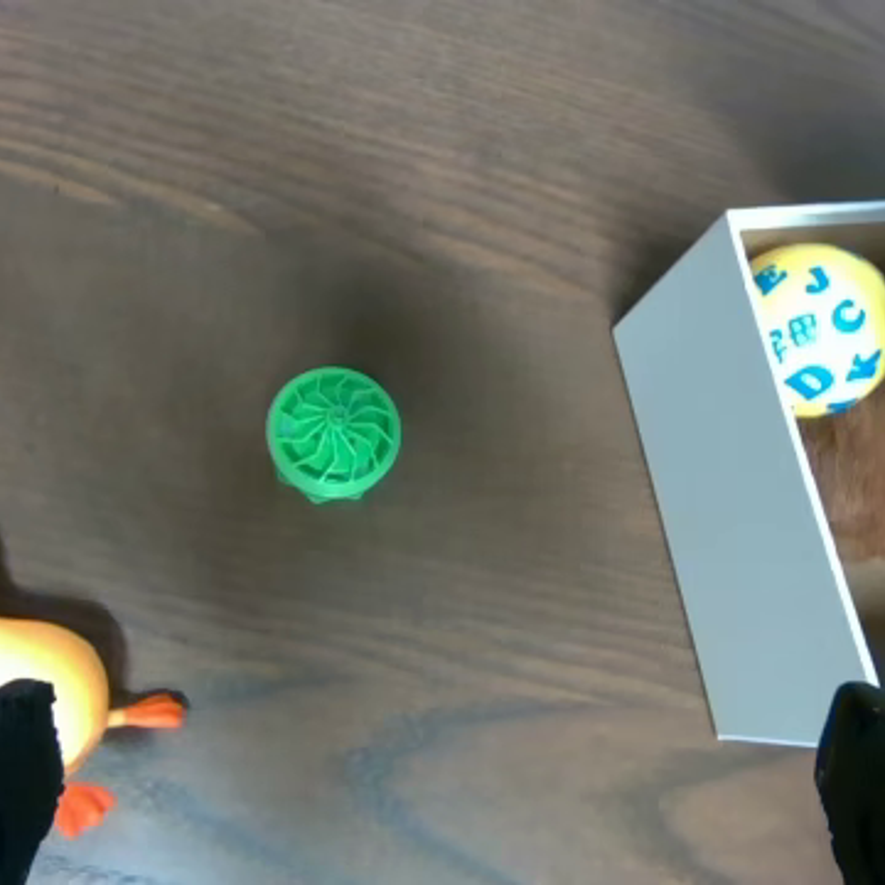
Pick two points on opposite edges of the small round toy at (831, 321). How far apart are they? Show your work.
Physical size ≈ 6.1 cm
Opposite edges: (809, 244), (854, 403)
Size in pixels = sqrt((854 - 809)^2 + (403 - 244)^2) = 165 px
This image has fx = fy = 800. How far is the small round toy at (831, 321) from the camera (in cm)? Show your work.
Depth = focal length * physical size / size in pixels = 800 * 6.1 / 165 = 29.6 cm
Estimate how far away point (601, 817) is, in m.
0.31
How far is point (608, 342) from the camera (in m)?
0.38
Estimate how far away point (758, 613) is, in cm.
29.1
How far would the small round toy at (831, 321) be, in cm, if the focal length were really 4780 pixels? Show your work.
Depth = focal length * physical size / size in pixels = 4780 * 6.1 / 165 = 176.7 cm
